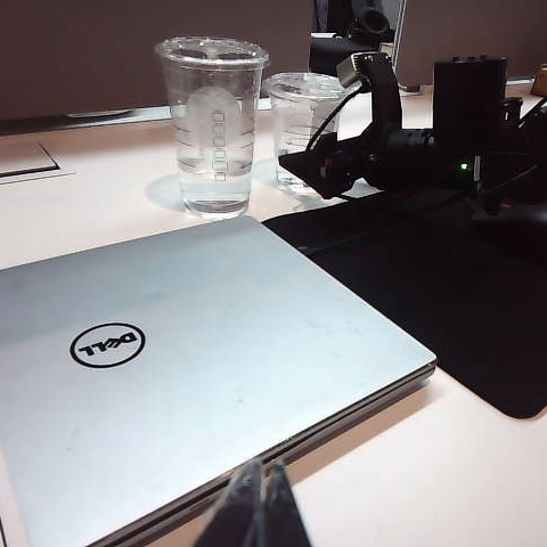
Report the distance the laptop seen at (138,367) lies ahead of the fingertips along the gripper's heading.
16.2 centimetres.
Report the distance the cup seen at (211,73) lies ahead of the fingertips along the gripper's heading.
37.5 centimetres.
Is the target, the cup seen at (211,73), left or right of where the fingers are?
Pretty sure it's left.
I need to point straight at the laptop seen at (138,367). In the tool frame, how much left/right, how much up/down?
Move the gripper 9.1 centimetres left and 10.6 centimetres down.
